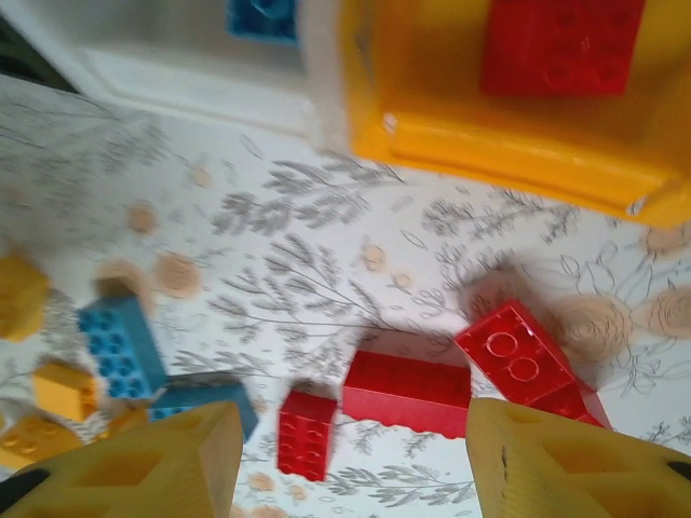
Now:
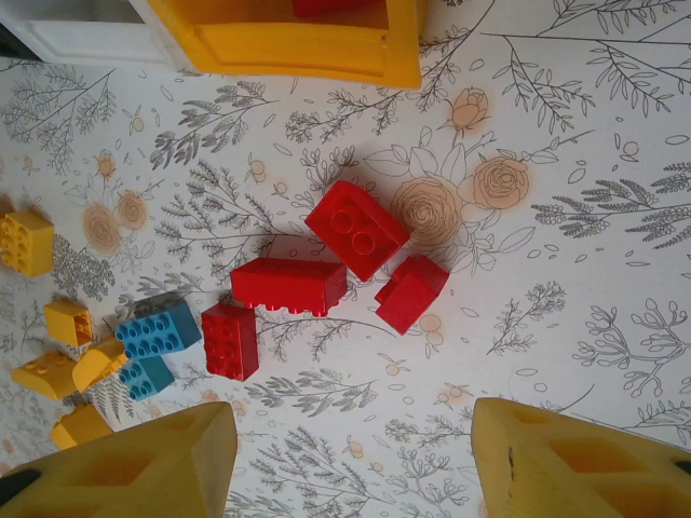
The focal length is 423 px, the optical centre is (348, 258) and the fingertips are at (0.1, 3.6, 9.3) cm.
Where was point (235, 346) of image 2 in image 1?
[321, 449]
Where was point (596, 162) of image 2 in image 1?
out of view
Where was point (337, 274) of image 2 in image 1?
[469, 387]
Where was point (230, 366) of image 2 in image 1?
[309, 467]
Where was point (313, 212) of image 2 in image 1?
[464, 327]
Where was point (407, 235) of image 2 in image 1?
[563, 354]
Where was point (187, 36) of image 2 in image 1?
[369, 125]
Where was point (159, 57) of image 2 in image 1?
[296, 130]
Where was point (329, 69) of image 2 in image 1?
[550, 189]
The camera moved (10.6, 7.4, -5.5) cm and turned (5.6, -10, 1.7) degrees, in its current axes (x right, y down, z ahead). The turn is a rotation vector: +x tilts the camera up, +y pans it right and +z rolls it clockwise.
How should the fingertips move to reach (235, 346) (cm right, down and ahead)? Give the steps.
Match in image 1: (321, 449)
Lens distortion: small
With the camera's turn undone = (321, 449) rotated by (-5.6, 10, -1.7) degrees = (402, 502)
Parallax in x = 402 - 235 = 167 px
Pixels from centre = 402 - 348 = 54 px
Depth = (focal length · move right - pixels from centre · move ahead) / parallax = (423 · 10.6 - 54 · (-5.5)) / 167 = (4483.8 - (-297)) / 167 = 4780.8 / 167 = 28.6 cm
Right of the camera = (x - centre x) · depth / focal length = (235 - 348) · 28.6 / 423 = -7.6 cm
Down from the camera = (y - centre y) · depth / focal length = (346 - 258) · 28.6 / 423 = 5.9 cm
Offset = (right, down, depth) - fingertips = (-7.6, 5.9, 28.6) - (0.1, 3.6, 9.3) = (-7.7, 2.3, 19.3) cm
Between the fingers? no
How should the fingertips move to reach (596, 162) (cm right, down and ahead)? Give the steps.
Match in image 1: out of view, so can't triangulate
Estimated depth ≈ 19.2 cm
Right of the camera = (x - centre x) · depth / focal length = (596 - 348) · 19.2 / 423 = 11.3 cm
Down from the camera = (y - centre y) · depth / focal length = (162 - 258) · 19.2 / 423 = -4.4 cm
Offset = (right, down, depth) - fingertips = (11.3, -4.4, 19.2) - (0.1, 3.6, 9.3) = (11.2, -8.0, 9.9) cm
Between the fingers? no
